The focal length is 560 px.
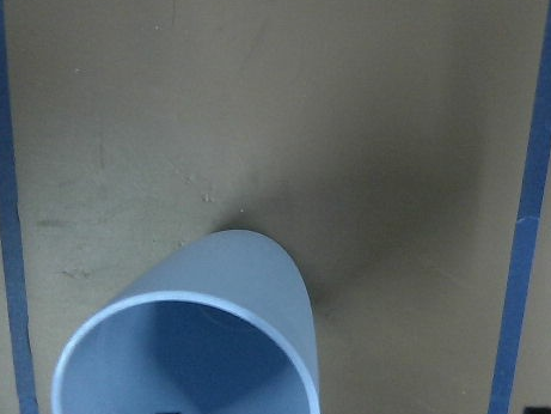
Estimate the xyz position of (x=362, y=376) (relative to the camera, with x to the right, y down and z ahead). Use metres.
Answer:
(0.042, 0.082, 0.265)

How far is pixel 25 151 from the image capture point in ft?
0.84

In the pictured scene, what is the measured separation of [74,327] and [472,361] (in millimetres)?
193

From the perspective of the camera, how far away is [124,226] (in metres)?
0.26

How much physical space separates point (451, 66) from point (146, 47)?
0.13m

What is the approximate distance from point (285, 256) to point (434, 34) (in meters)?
0.11

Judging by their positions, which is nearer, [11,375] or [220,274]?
[220,274]

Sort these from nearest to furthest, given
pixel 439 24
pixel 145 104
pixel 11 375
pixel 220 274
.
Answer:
pixel 220 274 → pixel 439 24 → pixel 145 104 → pixel 11 375

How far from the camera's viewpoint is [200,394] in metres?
0.22

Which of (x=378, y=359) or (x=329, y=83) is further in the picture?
(x=378, y=359)

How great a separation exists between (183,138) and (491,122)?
13.2cm

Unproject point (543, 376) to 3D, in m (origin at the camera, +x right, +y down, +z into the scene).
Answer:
(0.127, 0.080, 0.255)

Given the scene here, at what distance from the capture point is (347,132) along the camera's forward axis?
0.24m

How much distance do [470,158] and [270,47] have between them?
0.317ft

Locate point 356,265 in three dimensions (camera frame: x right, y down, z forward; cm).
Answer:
(3.7, 2.7, 25.2)

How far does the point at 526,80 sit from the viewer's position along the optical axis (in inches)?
8.86

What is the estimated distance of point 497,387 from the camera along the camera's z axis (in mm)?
259

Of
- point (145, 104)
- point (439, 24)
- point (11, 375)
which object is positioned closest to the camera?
point (439, 24)

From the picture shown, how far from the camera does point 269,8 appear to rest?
0.23 metres

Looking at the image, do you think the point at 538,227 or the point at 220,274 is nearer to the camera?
the point at 220,274

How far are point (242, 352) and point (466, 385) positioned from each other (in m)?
0.11

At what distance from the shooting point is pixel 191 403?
0.709ft

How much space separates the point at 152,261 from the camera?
263 millimetres
